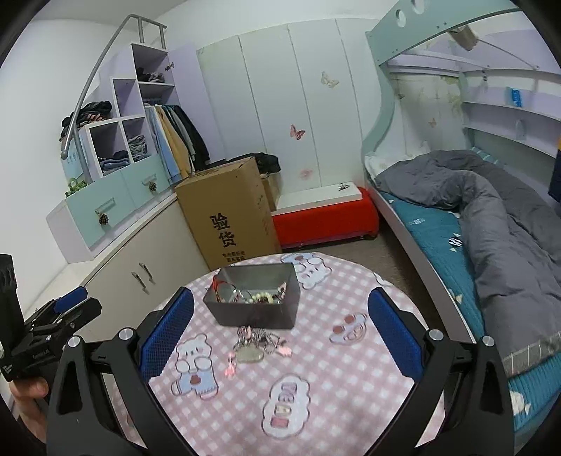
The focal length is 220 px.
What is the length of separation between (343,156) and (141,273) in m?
1.618

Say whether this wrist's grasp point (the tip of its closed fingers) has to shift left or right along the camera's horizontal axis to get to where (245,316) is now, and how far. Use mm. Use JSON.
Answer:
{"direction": "left", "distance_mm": 55}

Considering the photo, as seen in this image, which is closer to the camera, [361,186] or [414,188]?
[414,188]

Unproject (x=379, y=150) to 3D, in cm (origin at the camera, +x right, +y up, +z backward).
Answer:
(81.7, 63.8, -156.4)

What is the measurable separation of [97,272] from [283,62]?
177.3cm

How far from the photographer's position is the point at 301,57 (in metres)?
1.283

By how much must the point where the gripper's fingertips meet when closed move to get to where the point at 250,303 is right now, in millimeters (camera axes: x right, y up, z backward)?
(-44, -74, -175)

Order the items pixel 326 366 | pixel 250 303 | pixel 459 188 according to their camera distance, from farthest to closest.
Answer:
pixel 459 188
pixel 250 303
pixel 326 366

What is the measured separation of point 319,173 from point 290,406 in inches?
67.32

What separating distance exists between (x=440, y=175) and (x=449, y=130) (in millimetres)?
868

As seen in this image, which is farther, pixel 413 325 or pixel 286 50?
pixel 286 50

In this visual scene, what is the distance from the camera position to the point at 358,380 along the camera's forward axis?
214mm

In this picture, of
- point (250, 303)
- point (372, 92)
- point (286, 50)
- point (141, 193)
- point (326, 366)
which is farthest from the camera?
point (372, 92)

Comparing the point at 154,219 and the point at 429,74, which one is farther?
the point at 429,74

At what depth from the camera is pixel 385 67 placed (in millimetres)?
1197

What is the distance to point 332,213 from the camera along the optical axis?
1.509 metres

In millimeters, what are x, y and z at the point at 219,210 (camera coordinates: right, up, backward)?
(-338, 99, -1186)

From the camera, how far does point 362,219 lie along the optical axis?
59.54 inches

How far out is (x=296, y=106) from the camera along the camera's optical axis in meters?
1.490

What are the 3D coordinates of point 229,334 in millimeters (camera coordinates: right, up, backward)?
(-88, -183, -339)

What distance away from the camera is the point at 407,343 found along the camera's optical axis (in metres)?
0.062

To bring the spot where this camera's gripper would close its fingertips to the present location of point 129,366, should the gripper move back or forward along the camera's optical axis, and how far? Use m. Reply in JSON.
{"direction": "back", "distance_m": 0.083}

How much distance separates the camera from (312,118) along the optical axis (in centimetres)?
152.9

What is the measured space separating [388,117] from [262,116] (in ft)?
3.327

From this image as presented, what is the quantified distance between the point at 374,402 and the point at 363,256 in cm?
137.8

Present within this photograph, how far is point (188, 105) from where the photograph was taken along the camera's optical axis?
4.712 ft

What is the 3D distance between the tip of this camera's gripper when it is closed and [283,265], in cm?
24.4
